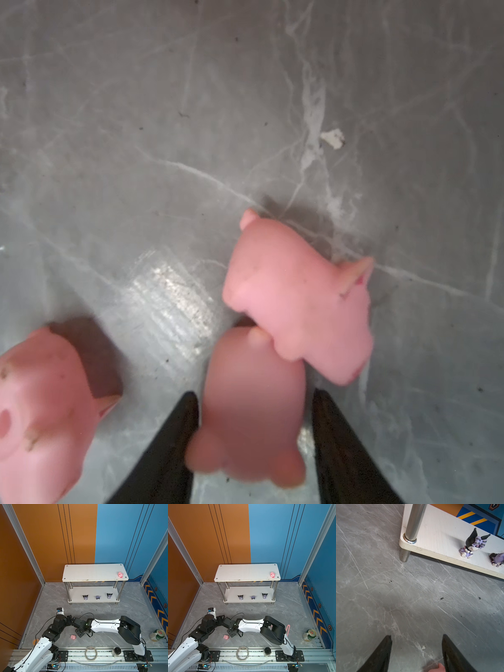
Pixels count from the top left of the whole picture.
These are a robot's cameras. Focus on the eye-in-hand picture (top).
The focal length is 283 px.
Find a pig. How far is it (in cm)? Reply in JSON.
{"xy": [250, 418], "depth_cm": 7.5}
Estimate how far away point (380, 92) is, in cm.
9.3
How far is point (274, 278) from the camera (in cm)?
7.1
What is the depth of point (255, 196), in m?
0.10
